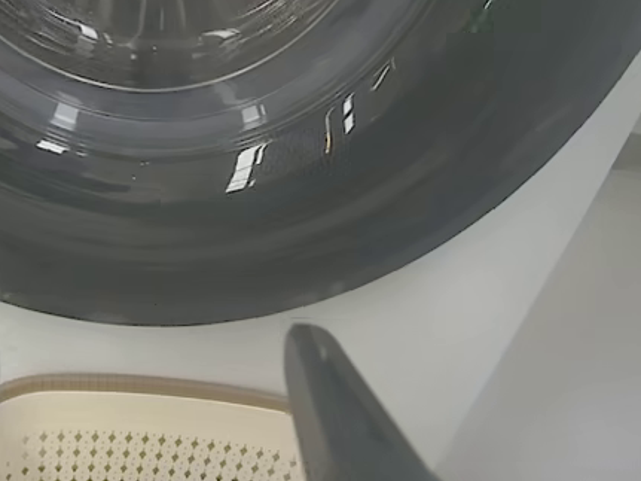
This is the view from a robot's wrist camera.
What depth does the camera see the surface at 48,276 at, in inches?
around 15.7 in

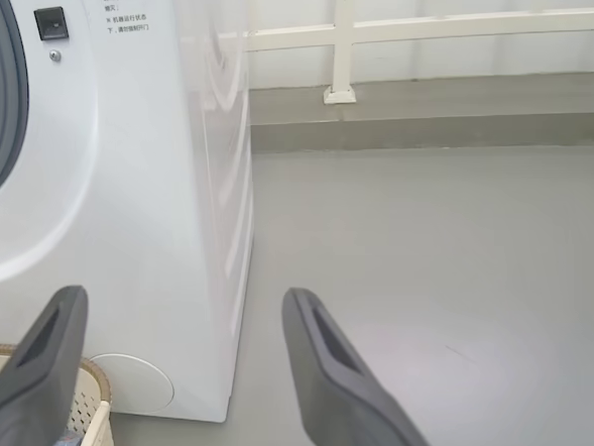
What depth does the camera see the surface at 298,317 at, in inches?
around 3.9 in

